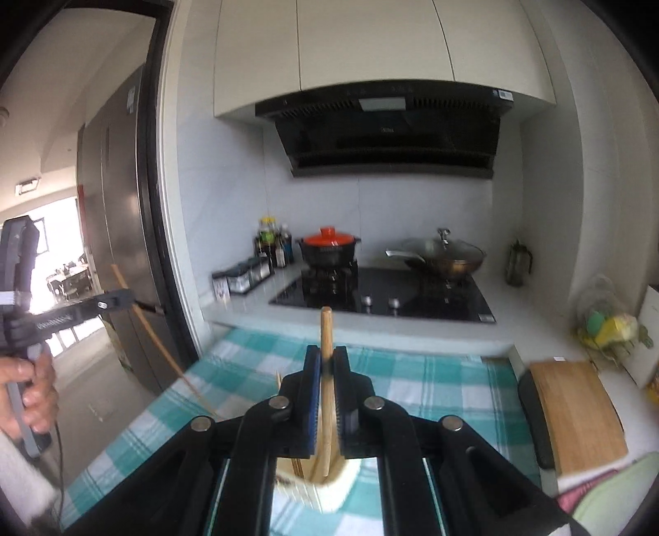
Tell me how far into the scene the holder near (333, 483) sits, measured from the camera. Report lengths in mm. A rough figure will do.
=> Somewhere near 242 mm.
Say the depth of the point at (407, 277). Report lengths in mm. A rough figure will do.
=> The camera is 1009 mm from the point at (407, 277).
What is the depth value of the point at (195, 405)? Report lengths in mm. A rough figure will do.
=> Approximately 500 mm.
between the point at (435, 393) and the point at (435, 285) which is further from camera
=> The point at (435, 285), it's more distant.
Could you estimate how far the point at (140, 208) is from the camera? Report lengths in mm. A rough figure will do.
=> 718 mm.
